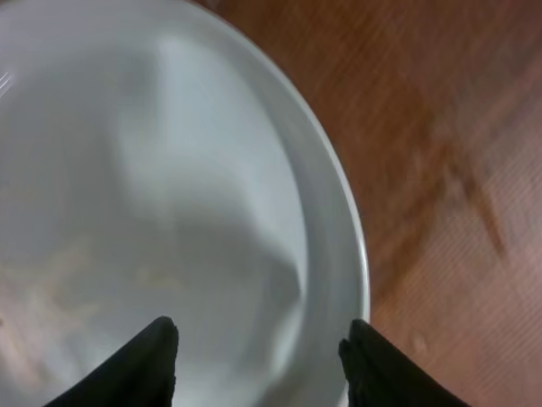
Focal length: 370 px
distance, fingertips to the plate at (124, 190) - 0.078 m
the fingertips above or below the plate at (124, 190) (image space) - below
